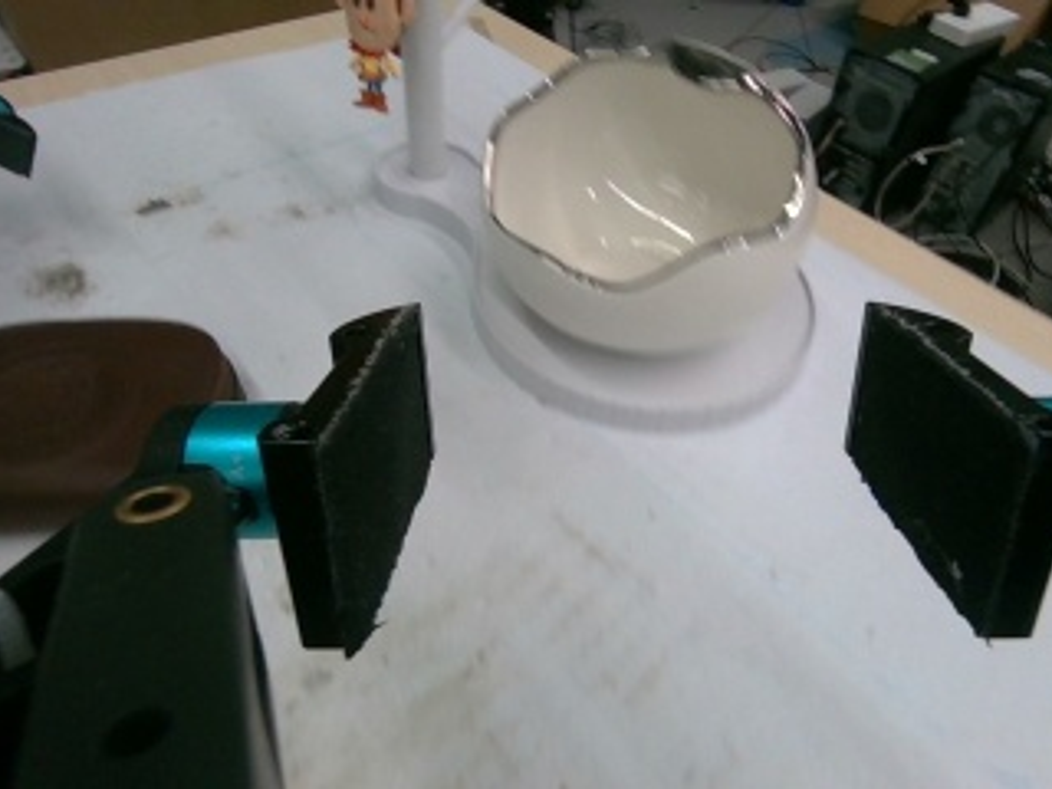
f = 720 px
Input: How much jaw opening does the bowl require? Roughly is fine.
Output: 12 centimeters
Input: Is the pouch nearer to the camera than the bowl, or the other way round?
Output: the pouch
